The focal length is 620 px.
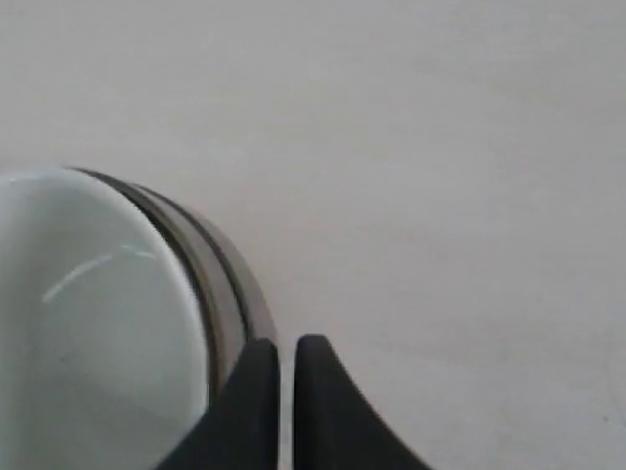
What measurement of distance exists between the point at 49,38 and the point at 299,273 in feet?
0.61

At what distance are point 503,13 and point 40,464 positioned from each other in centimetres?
23.7

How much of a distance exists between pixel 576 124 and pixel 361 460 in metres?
0.18

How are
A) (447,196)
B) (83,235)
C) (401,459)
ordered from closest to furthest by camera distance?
(401,459), (83,235), (447,196)

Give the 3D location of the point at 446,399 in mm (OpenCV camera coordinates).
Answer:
(46, 57, 219)

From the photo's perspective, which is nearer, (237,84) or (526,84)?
(526,84)

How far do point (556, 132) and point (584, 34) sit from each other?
0.04m

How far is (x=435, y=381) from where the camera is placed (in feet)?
0.72

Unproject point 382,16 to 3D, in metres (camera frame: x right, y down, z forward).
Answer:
(0.029, -0.090, 0.254)

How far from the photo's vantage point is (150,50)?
0.948 feet

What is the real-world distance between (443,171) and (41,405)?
172 mm

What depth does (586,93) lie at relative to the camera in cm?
22.3

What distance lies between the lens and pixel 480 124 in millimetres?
233

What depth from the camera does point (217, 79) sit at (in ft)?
0.90

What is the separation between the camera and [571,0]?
0.759 ft

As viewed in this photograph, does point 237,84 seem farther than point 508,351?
Yes

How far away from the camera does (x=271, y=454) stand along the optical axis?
8.1 centimetres

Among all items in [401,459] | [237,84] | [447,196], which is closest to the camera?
[401,459]

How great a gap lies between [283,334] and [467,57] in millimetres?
128

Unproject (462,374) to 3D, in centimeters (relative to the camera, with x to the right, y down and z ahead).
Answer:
(5.2, 4.8, 21.9)

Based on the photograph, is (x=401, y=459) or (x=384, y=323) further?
(x=384, y=323)

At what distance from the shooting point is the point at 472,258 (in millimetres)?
225

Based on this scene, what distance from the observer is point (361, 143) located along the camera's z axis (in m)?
0.25
